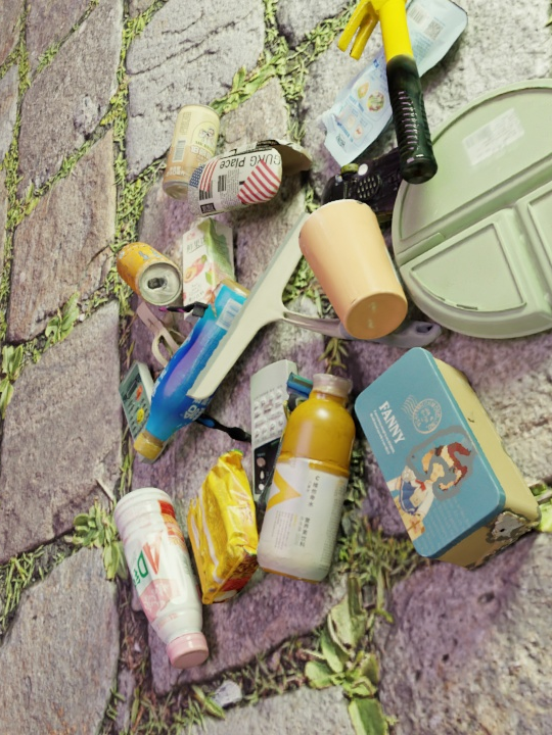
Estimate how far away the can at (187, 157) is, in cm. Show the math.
Endpoints: (203, 104), (178, 199)
True span ≈ 12.7 cm
Apparent span = √((203 − 178)² + (199 − 104)²) = 98 px
Focal length ≈ 940 px
Depth = focal length × true span / apparent span = 940 × 12.7 / 98 = 121.8 cm
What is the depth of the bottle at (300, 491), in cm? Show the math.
Endpoints: (331, 374), (290, 577)
True span ≈ 19.1 cm
Apparent span = √((331 − 290)² + (577 − 374)²) = 207 px
Depth = focal length × true span / apparent span = 940 × 19.1 / 207 = 86.7 cm
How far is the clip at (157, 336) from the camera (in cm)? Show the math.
Endpoints: (138, 304), (171, 358)
True span ≈ 7.9 cm
Apparent span = √((171 − 138)² + (358 − 304)²) = 63 px
Depth = focal length × true span / apparent span = 940 × 7.9 / 63 = 117.9 cm
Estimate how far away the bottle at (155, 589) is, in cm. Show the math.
Endpoints: (136, 488), (187, 668)
True span ≈ 19.9 cm
Apparent span = √((187 − 136)² + (668 − 488)²) = 187 px
Depth = focal length × true span / apparent span = 940 × 19.9 / 187 = 100.0 cm
